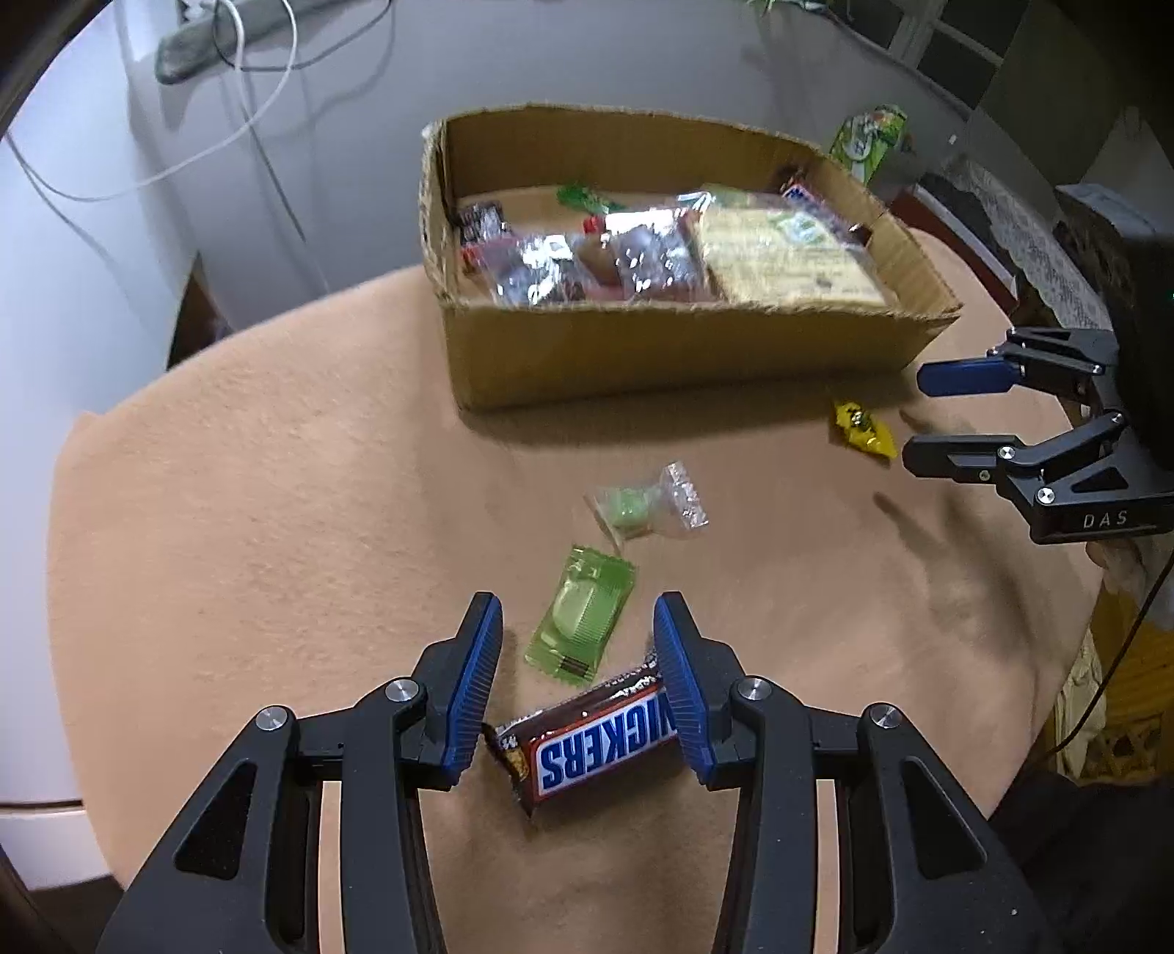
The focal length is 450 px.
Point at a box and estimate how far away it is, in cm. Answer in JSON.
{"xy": [661, 360], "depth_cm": 15.4}
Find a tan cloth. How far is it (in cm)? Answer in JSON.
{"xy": [257, 514], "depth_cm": 14.4}
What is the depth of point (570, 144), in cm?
20.3
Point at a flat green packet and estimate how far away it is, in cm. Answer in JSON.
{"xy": [584, 613], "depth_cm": 14.4}
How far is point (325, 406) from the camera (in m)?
0.165
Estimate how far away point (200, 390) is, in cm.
16.1
